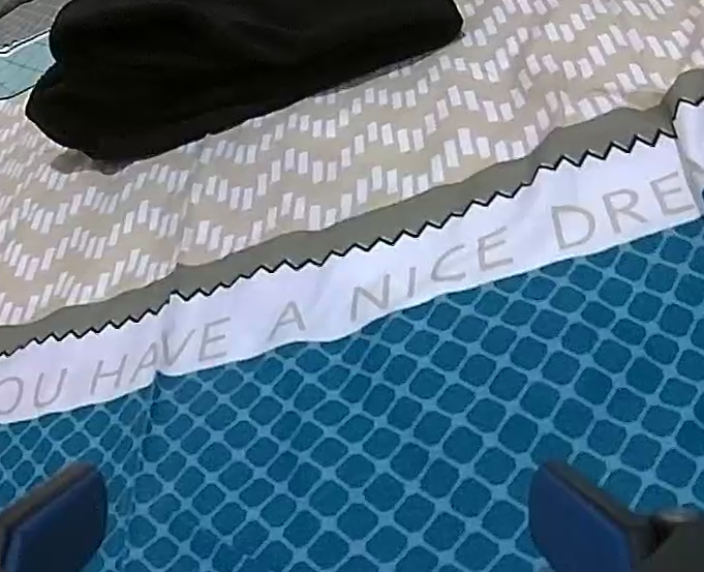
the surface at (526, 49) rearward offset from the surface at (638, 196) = 2.9 in
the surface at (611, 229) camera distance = 9.0 in
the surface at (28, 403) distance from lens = 10.5 in
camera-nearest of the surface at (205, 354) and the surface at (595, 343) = the surface at (595, 343)
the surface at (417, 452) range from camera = 7.9 in
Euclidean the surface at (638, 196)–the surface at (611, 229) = 0.6 in
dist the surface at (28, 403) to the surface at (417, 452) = 6.0 in
